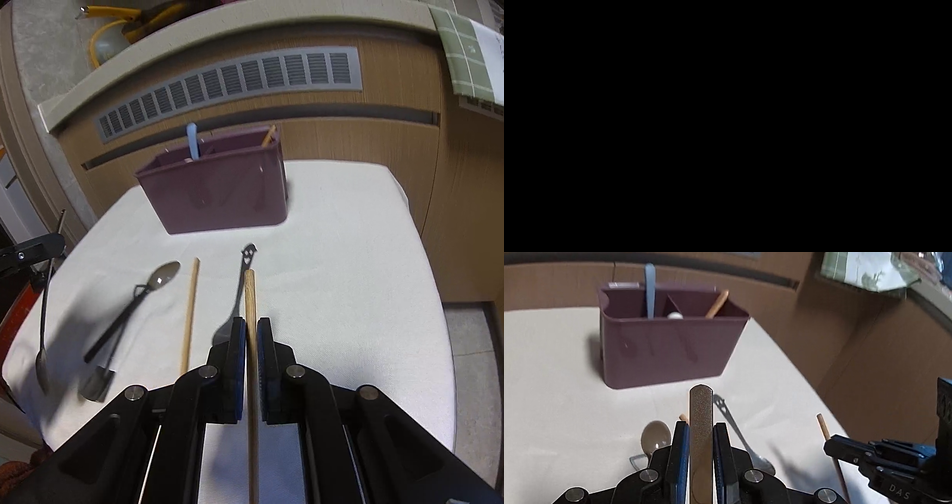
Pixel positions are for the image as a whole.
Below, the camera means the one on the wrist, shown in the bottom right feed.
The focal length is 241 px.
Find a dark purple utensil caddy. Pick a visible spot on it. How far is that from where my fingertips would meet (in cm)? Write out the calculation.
Where the fingertips would meet: pixel (699, 428), depth ≈ 13.1 cm
Dark purple utensil caddy: pixel (670, 344), depth ≈ 27.9 cm
Ahead = object depth − fingertip depth = 27.9 − 13.1 = 14.8 cm
Right of the fingertips ≈ -3.3 cm
Down from the fingertips ≈ -6.0 cm
Straight-line distance = √(ahead² + right² + down²) = √(14.8² + (-3.3)² + (-6.0)²) = 16.3 cm
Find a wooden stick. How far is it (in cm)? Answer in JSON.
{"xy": [717, 305], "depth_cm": 34.6}
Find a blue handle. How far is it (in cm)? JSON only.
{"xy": [649, 288], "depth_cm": 29.5}
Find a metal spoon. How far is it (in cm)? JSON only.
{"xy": [700, 472], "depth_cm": 11.1}
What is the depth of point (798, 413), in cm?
35.0
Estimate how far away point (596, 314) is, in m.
0.408
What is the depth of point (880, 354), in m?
0.696
